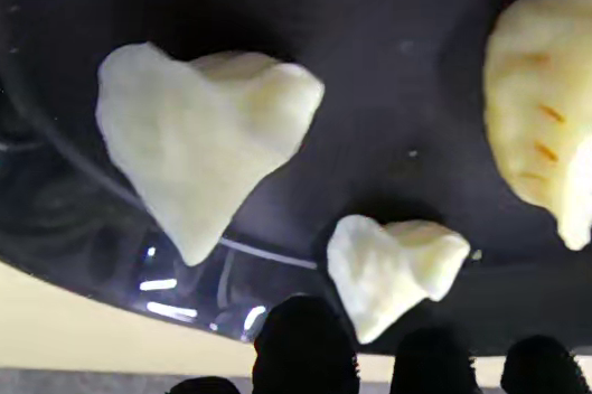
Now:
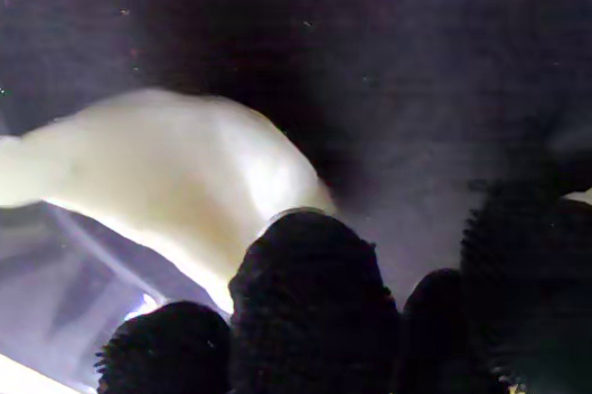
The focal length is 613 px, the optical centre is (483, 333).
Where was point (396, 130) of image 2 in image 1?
[341, 20]
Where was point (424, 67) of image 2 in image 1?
out of view
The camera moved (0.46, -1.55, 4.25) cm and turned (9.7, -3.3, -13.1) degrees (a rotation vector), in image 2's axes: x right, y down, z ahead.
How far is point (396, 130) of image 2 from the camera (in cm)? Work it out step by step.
Match in image 1: (341, 20)
Lens distortion: small
With the camera's turn undone = (341, 20) rotated by (-9.7, 3.3, 13.1) degrees = (443, 125)
Disparity in x = 443 - 396 = 47 px
Pixels from centre = 443 - 483 = -40 px
Depth = (focal length · move right - pixels from centre · move ahead) / disparity = (613 · 0.46 - (-40) · 4.25) / 47 = (281.98 - (-170)) / 47 = 451.98 / 47 = 9.6 cm
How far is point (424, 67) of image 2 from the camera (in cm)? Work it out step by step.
Match in image 1: out of view, so can't triangulate
Depth by eye ≈ 8.4 cm
